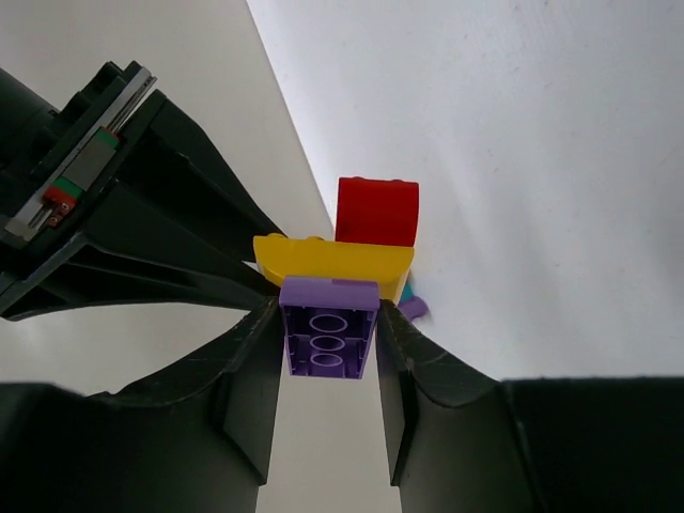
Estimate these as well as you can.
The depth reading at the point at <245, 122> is 565 millimetres.
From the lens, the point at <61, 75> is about 484 millimetres away.
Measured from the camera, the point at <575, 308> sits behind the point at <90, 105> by 156 millimetres.
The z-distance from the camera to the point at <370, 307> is 133 millimetres.
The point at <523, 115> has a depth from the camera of 277 millimetres.
